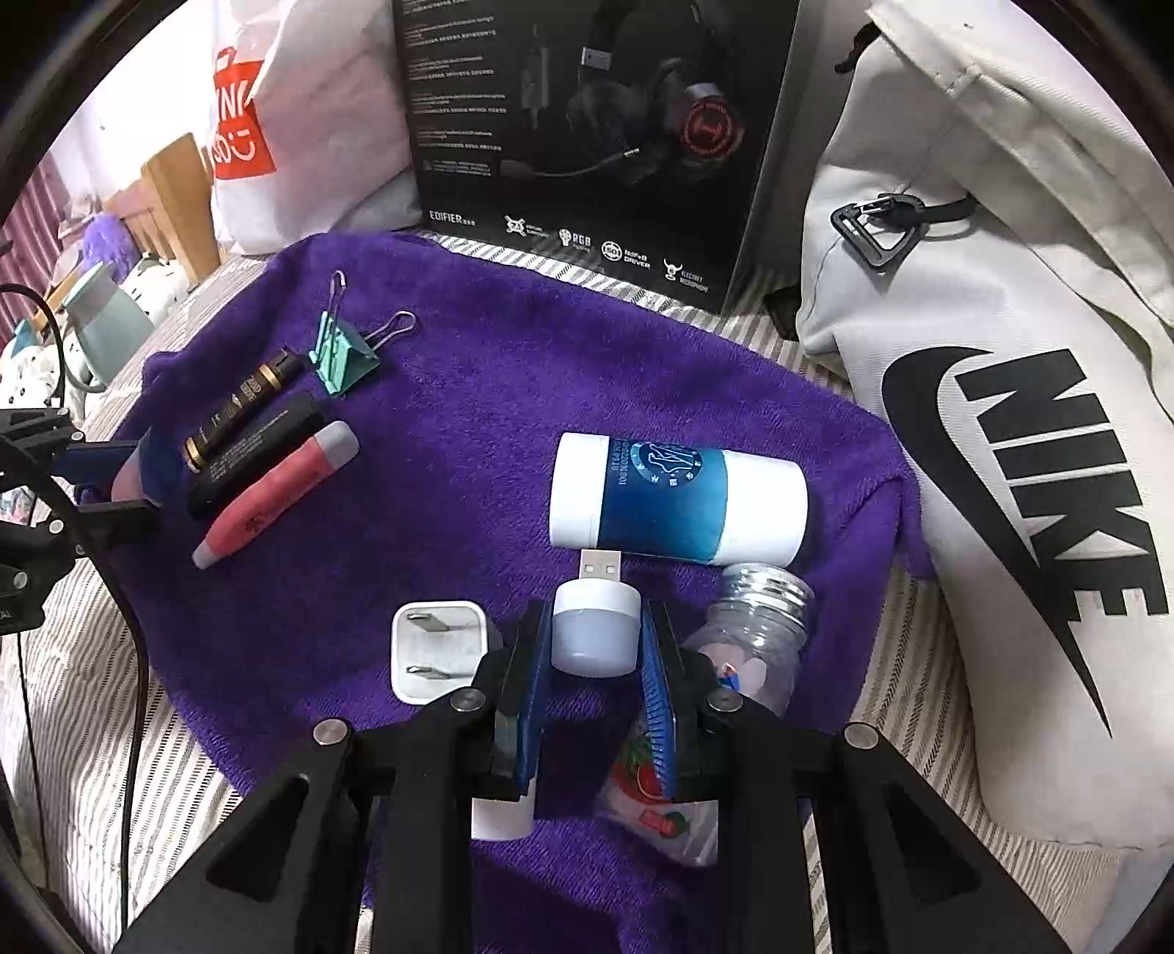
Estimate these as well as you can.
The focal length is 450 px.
For the white cap at pixel (580, 461), the width is 1.4cm.
The longest side of the white cap at pixel (580, 461) is approximately 3.3cm.
The depth of the white cap at pixel (580, 461) is 12.6cm.
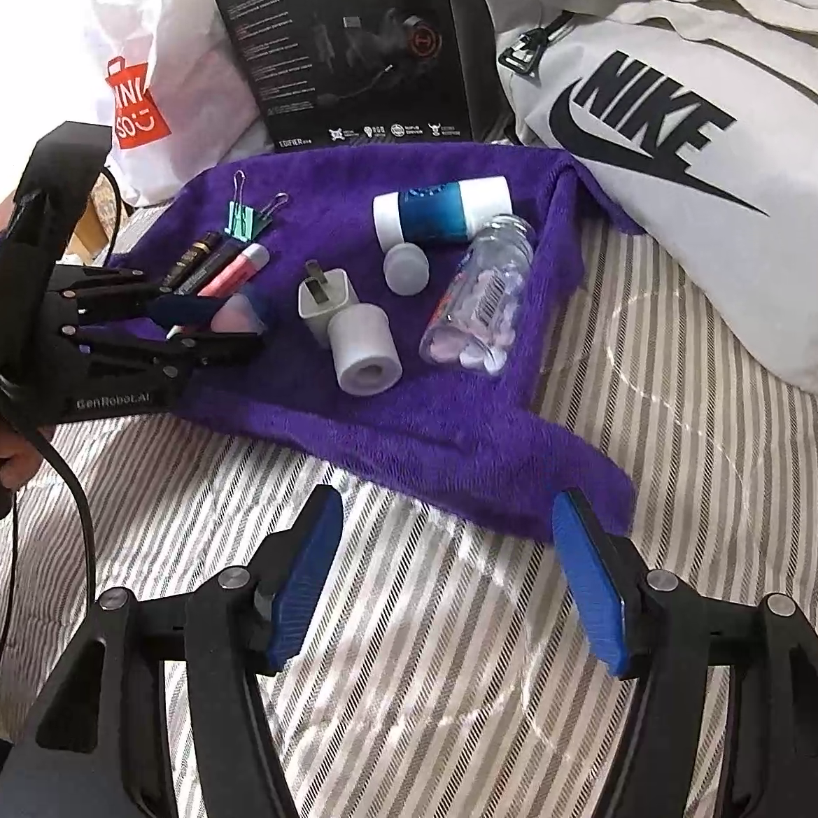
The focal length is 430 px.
For the white roll at pixel (367, 364), the width is 2.7cm.
The longest side of the white roll at pixel (367, 364) is approximately 4.2cm.
The depth of the striped bedspread at pixel (445, 683) is 13.1cm.
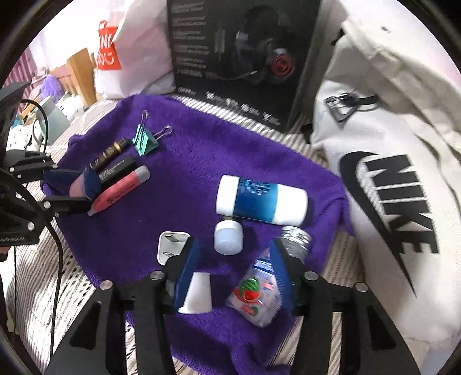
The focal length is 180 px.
The depth of the white cap at pixel (228, 188) is 14.5cm.
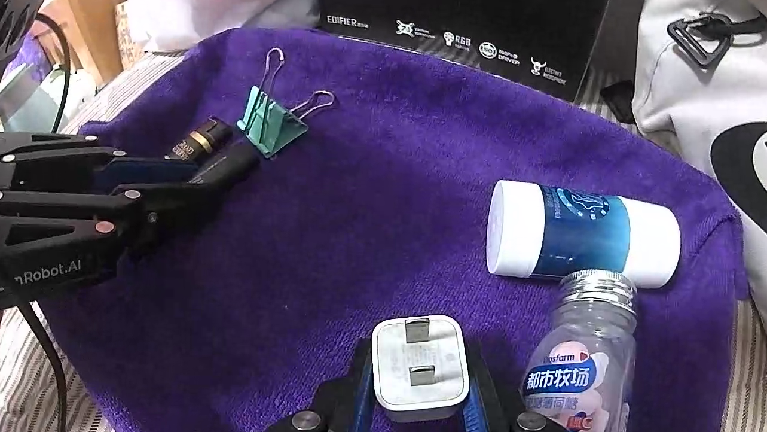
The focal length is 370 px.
The depth of the white charger plug at pixel (419, 364) is 10.1cm.
